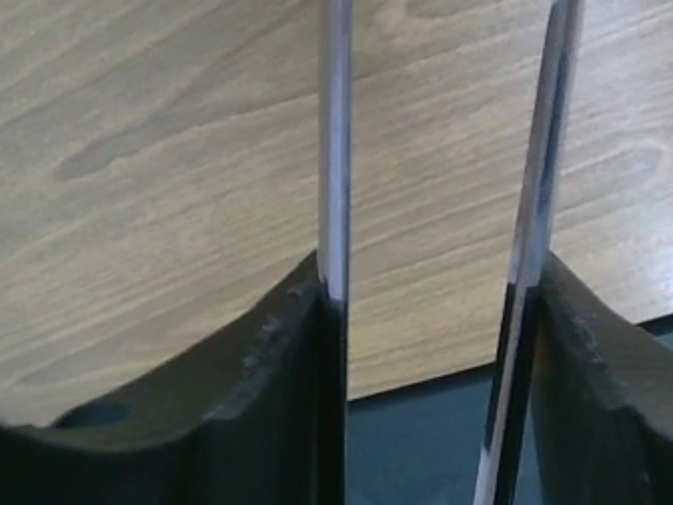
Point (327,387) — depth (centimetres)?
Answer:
12.2 centimetres
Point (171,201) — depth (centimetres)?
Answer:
27.8 centimetres
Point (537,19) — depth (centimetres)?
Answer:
21.3 centimetres
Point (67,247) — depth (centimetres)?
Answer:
29.9 centimetres
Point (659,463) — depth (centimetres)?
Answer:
5.2 centimetres
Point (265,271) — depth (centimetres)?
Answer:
29.1 centimetres
